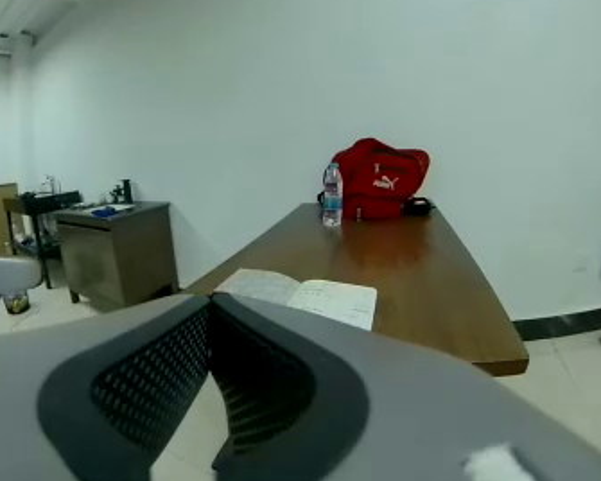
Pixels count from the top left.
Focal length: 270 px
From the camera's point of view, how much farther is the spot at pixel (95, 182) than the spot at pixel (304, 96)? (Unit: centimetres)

59

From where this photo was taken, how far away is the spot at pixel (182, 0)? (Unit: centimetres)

111

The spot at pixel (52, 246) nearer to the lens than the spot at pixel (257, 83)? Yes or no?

No

